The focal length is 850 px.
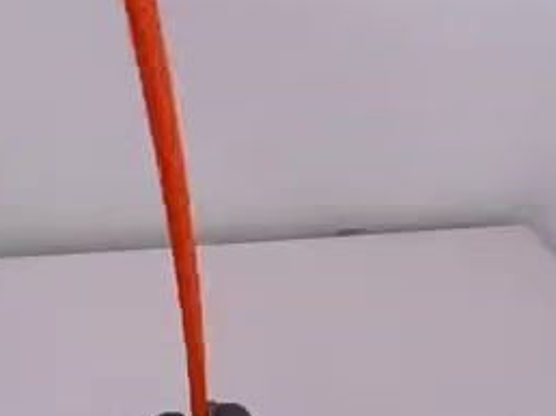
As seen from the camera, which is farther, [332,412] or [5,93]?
[332,412]

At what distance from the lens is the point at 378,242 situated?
778mm

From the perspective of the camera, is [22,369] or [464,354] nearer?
[22,369]

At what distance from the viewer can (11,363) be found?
51.0cm

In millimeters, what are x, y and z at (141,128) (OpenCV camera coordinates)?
(-95, -55, 576)

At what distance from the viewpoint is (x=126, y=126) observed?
1.866ft

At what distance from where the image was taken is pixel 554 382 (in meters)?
0.721

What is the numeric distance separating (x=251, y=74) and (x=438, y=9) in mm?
161

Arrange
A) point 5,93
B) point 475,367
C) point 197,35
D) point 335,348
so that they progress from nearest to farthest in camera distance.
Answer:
point 5,93 < point 197,35 < point 335,348 < point 475,367

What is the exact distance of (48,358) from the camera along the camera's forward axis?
52.5 centimetres

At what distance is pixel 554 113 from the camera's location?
0.825m

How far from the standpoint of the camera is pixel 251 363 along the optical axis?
1.949 ft

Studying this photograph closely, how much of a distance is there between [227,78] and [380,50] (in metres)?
0.130

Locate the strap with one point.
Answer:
(134, 7)

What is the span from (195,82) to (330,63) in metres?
0.113

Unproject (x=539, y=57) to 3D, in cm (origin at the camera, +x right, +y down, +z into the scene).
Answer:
(22.7, -13.3, 75.5)

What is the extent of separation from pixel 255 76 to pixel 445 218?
0.329 metres

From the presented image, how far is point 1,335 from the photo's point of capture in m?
0.524
